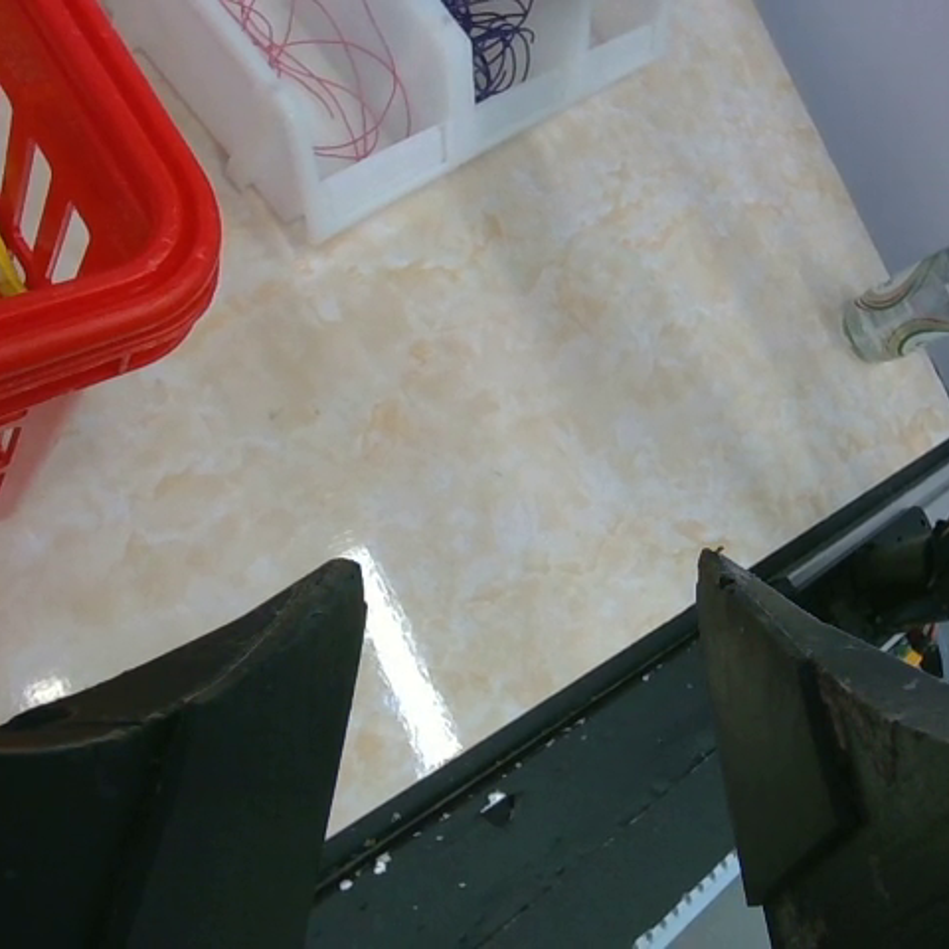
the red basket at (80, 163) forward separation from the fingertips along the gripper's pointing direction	0.064 meters.
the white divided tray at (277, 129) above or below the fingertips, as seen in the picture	Above.
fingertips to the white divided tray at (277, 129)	0.302 meters.
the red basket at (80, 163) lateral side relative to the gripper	Left.
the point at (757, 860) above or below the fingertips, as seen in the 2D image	Below.
